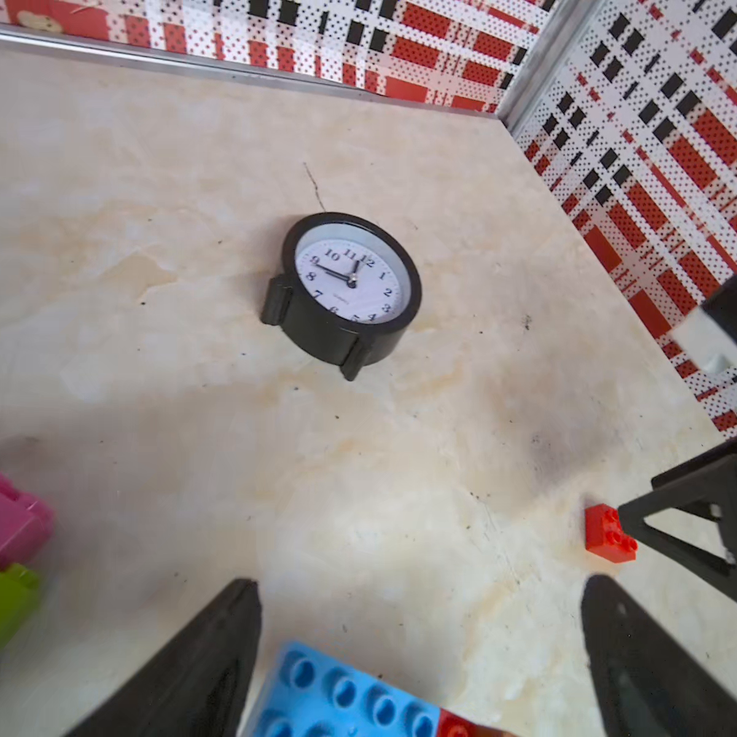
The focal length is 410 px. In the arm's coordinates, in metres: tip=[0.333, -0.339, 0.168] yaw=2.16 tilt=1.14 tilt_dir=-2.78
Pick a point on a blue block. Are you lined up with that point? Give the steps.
Blue block: at (320, 699)
Spot straight below the gripper: (285, 642)
Gap right in the picture ≈ 0.000 m
Gap up in the picture ≈ -0.019 m
Picture right, in the arm's axes = (cos(yaw), sin(yaw)) = (cos(2.16), sin(2.16)) = (-0.556, 0.831)
Picture up, in the arm's axes = (-sin(yaw), cos(yaw)) = (-0.831, -0.556)
Move = gap right × picture right + gap up × picture up = 0.000 × (-0.556, 0.831) + (-0.019) × (-0.831, -0.556) = (0.016, 0.011) m
Goal = tip + move = (0.333, -0.339) + (0.016, 0.011) = (0.349, -0.328) m
Distance to move = √(0.016² + 0.011²) = 0.019 m
Lined up (within 0.02 m)? 0.019 < 0.02, so yes
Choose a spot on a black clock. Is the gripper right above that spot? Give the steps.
Black clock: at (345, 290)
Spot straight below the gripper: (285, 642)
Gap right in the picture ≈ 0.000 m
Gap up in the picture ≈ 0.201 m
Picture right, in the arm's axes = (cos(yaw), sin(yaw)) = (cos(2.16), sin(2.16)) = (-0.556, 0.831)
Picture up, in the arm's axes = (-sin(yaw), cos(yaw)) = (-0.831, -0.556)
Move = gap right × picture right + gap up × picture up = 0.000 × (-0.556, 0.831) + 0.201 × (-0.831, -0.556) = (-0.167, -0.112) m
Goal = tip + move = (0.333, -0.339) + (-0.167, -0.112) = (0.166, -0.451) m
Distance to move = √((-0.167)² + (-0.112)²) = 0.201 m
Lined up (within 0.02 m)? 0.201 ≥ 0.02, so no
